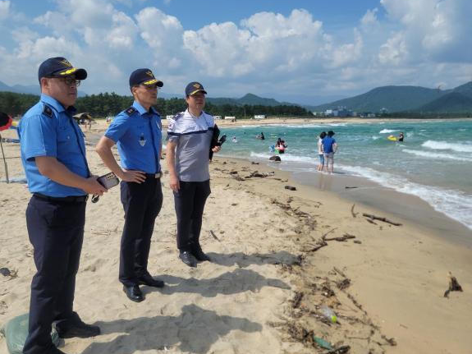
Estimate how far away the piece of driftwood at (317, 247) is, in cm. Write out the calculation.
Edge pixels: (308, 252), (326, 242)
Actual span ≈ 33.5 cm
Apparent span = √((326 - 308)² + (252 - 242)²) = 21 px
Focal length ≈ 330 px
Depth = focal length × actual span / apparent span = 330 × 33.5 / 21 = 526.4 cm
